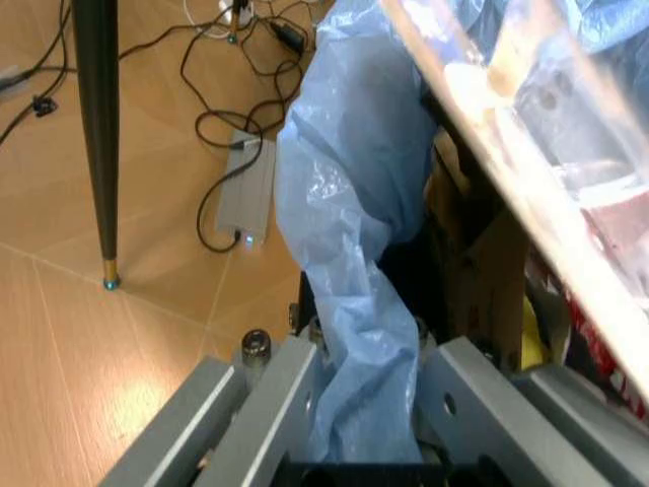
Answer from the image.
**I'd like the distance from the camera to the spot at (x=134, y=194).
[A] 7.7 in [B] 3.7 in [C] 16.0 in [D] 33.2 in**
D

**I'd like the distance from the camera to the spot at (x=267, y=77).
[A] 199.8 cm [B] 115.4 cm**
B

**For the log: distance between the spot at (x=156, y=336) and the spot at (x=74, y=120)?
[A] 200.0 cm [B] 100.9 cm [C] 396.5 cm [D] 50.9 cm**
D

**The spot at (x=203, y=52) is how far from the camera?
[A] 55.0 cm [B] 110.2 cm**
B

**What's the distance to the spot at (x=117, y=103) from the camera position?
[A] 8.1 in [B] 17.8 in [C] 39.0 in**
B

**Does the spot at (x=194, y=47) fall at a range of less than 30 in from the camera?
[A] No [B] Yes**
A

